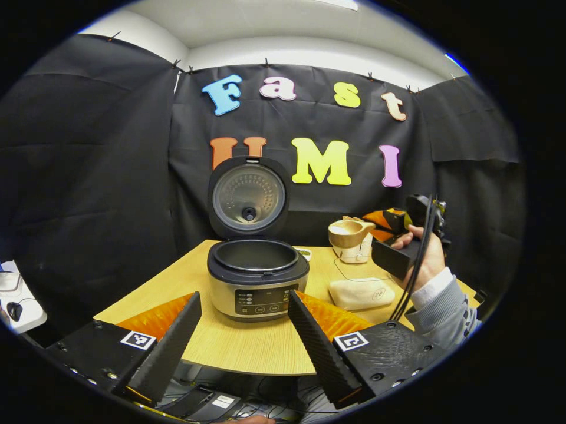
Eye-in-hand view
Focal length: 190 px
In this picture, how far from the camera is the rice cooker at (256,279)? Approximately 31.0 centimeters
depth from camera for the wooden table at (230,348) Approximately 24.7 centimeters
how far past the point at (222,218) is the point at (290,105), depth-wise Approximately 49.8 centimeters
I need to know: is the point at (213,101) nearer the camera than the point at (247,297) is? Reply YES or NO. NO
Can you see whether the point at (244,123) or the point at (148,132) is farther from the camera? The point at (244,123)
